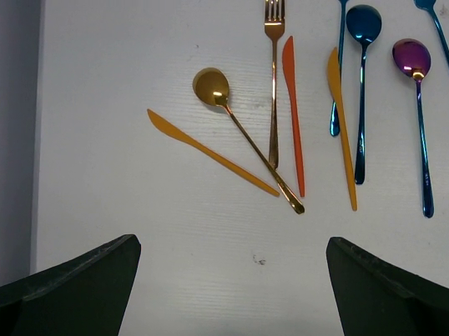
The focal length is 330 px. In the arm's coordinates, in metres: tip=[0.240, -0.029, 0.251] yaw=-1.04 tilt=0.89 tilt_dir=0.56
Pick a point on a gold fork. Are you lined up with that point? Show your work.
Gold fork: at (274, 75)
Going straight down, the gripper lands at: (248, 220)
Gap right in the picture ≈ 0.031 m
Gap up in the picture ≈ 0.169 m
Picture right, in the arm's axes = (cos(yaw), sin(yaw)) = (cos(-1.04), sin(-1.04)) = (0.506, -0.862)
Picture up, in the arm's axes = (-sin(yaw), cos(yaw)) = (0.862, 0.506)
Move = gap right × picture right + gap up × picture up = 0.031 × (0.506, -0.862) + 0.169 × (0.862, 0.506) = (0.161, 0.059) m
New position = tip + move = (0.240, -0.029) + (0.161, 0.059) = (0.401, 0.030) m
Distance to move = √(0.161² + 0.059²) = 0.171 m
Lined up (within 0.02 m)? 0.171 ≥ 0.02, so no
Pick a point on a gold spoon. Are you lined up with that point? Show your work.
Gold spoon: at (211, 85)
Going straight down, the gripper lands at: (248, 220)
Gap right in the picture ≈ -0.042 m
Gap up in the picture ≈ 0.156 m
Picture right, in the arm's axes = (cos(yaw), sin(yaw)) = (cos(-1.04), sin(-1.04)) = (0.506, -0.862)
Picture up, in the arm's axes = (-sin(yaw), cos(yaw)) = (0.862, 0.506)
Move = gap right × picture right + gap up × picture up = -0.042 × (0.506, -0.862) + 0.156 × (0.862, 0.506) = (0.113, 0.115) m
New position = tip + move = (0.240, -0.029) + (0.113, 0.115) = (0.353, 0.086) m
Distance to move = √(0.113² + 0.115²) = 0.161 m
Lined up (within 0.02 m)? 0.161 ≥ 0.02, so no
